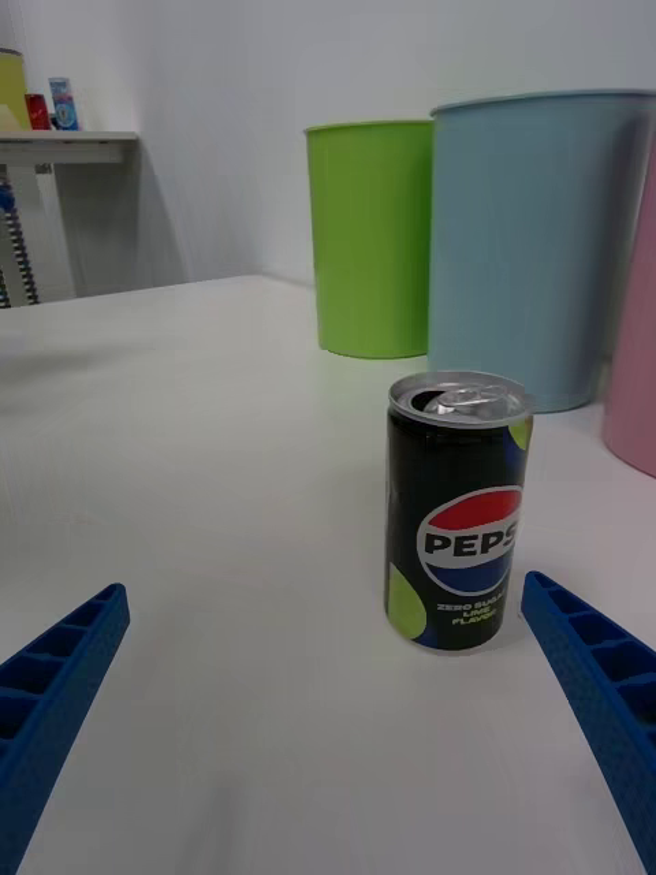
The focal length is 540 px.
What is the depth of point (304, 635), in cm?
23.1
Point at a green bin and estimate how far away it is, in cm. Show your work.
Position in the image: (369, 201)
Opposite edges: (368, 123), (377, 357)
Apparent size = √((377 - 368)² + (357 - 123)²) = 234 px
True size ≈ 21.8 cm
Distance = focal length · true size / apparent size = 540 · 21.8 / 234 = 50.3 cm
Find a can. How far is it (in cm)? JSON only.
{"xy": [457, 462], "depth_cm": 17.8}
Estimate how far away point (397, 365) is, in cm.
55.9
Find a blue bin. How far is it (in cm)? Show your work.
Position in the image: (532, 233)
Opposite edges: (538, 410), (544, 95)
Apparent size = √((544 - 538)² + (410 - 95)²) = 315 px
True size ≈ 22.0 cm
Distance = focal length · true size / apparent size = 540 · 22.0 / 315 = 37.7 cm
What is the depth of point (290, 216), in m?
0.963
